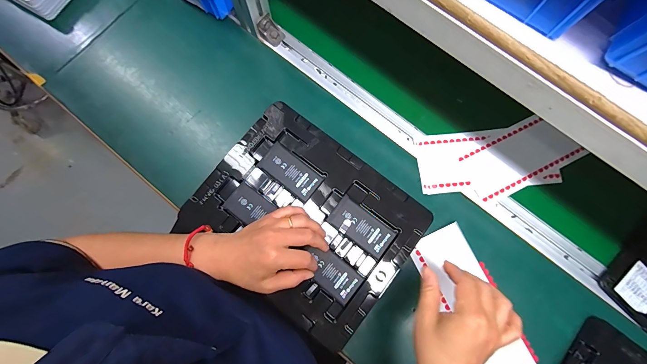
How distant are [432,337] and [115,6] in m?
0.710

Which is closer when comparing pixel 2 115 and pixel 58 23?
pixel 58 23

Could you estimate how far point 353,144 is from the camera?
0.493m

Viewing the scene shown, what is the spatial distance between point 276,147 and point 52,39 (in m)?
0.451

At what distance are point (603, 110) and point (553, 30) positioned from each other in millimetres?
83

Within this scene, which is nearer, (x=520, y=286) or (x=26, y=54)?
(x=520, y=286)

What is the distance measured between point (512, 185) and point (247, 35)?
0.505 metres

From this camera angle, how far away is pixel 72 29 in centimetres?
55.3

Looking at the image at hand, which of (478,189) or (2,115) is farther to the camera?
(2,115)

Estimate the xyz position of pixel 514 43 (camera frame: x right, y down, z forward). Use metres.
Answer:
(0.173, -0.125, 0.274)

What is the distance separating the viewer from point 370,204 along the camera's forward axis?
1.355 ft

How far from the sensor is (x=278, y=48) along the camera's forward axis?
526 millimetres

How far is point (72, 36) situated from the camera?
0.536m

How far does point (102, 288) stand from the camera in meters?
0.258

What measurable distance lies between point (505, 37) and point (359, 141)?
0.251 meters

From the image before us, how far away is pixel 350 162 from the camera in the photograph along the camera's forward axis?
0.424 m

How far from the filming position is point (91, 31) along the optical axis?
0.535 m

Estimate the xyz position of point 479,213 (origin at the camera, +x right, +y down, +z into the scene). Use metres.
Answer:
(0.239, 0.048, 0.464)

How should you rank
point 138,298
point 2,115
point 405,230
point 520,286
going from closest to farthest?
point 138,298, point 405,230, point 520,286, point 2,115

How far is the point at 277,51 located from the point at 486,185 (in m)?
0.411

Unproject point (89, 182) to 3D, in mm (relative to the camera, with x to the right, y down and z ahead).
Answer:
(-1063, 3, 1377)

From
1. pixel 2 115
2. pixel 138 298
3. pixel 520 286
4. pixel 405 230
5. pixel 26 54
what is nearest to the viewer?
pixel 138 298

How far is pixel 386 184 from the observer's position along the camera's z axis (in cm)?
41.9
